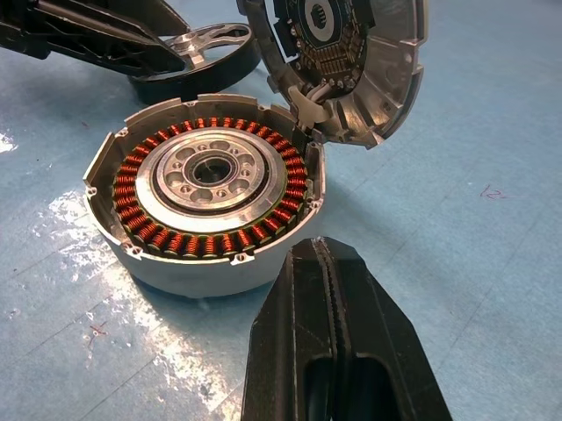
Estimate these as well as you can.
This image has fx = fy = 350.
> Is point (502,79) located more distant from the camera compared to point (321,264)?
yes
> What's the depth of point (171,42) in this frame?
It's roughly 8.9 in from the lens.
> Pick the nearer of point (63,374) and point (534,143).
That's point (63,374).
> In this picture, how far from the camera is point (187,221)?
Roughly 5.1 in.
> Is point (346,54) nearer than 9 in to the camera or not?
yes
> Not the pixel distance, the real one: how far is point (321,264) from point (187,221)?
It comes to 2.6 in.
